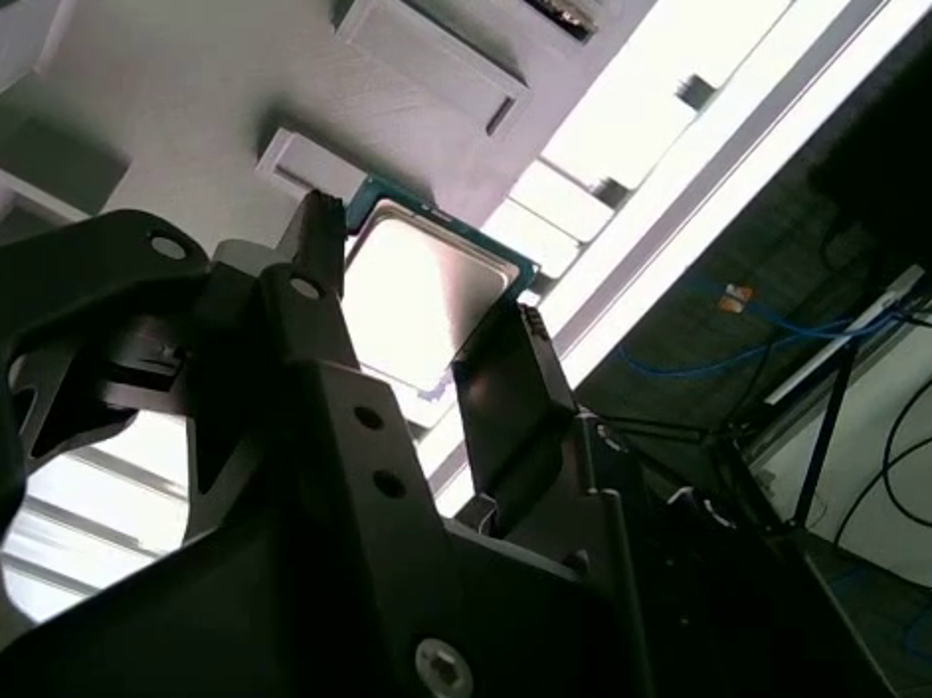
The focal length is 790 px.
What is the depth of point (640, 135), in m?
0.25
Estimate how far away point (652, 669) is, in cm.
7.6
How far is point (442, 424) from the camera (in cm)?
31.4
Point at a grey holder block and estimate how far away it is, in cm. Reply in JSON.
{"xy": [388, 28], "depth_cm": 21.5}
